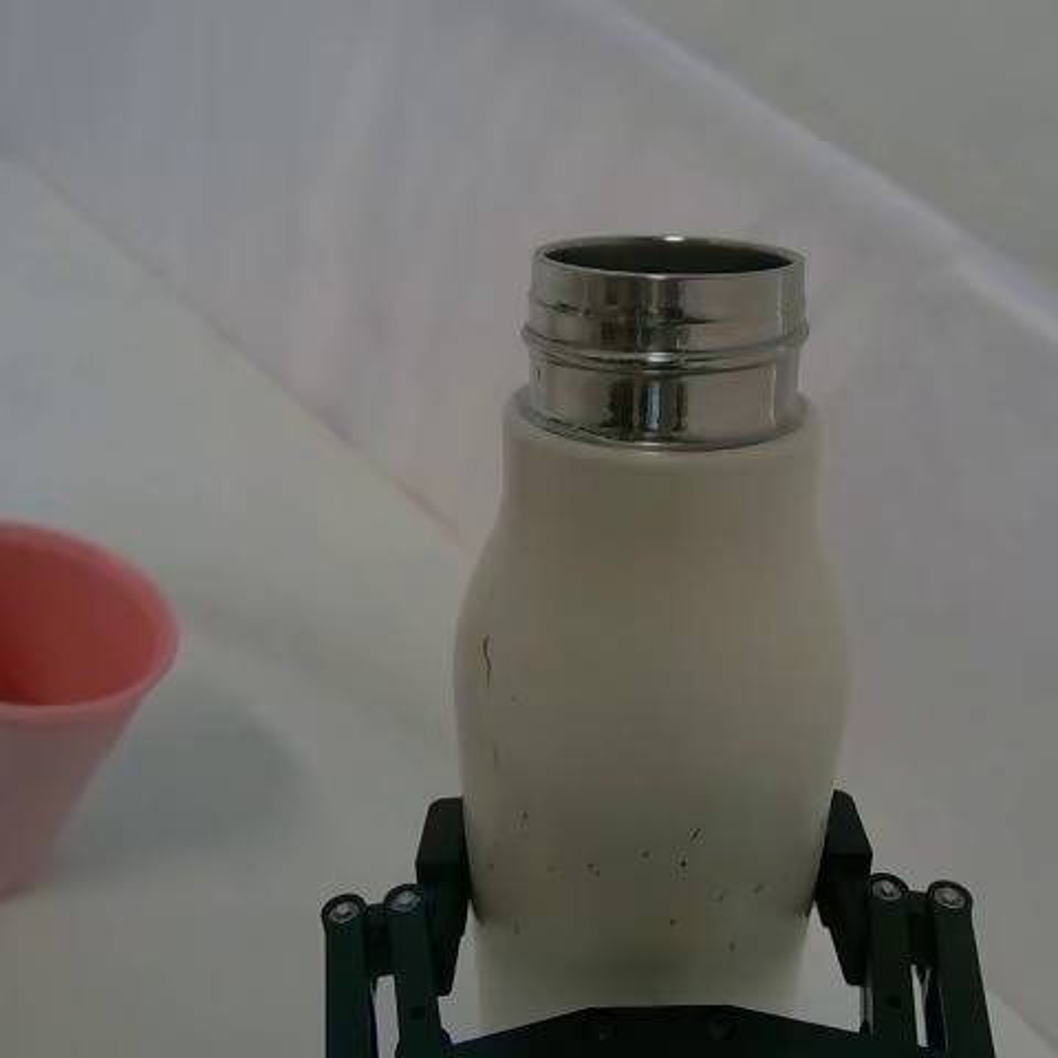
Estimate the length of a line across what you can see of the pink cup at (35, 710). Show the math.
Actual size: about 9.2 cm
Endpoints: (35, 527), (35, 869)
Size in pixels = 869 - 527 = 342 px
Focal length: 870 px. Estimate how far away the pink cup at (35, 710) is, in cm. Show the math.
Depth = focal length * actual size / size in pixels = 870 * 9.2 / 342 = 23.4 cm
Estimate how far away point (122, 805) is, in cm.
27.2
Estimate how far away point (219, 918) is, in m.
0.259
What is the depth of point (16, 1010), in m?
0.212
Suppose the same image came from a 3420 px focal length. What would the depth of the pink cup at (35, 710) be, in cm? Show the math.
Depth = focal length * actual size / size in pixels = 3420 * 9.2 / 342 = 92.0 cm
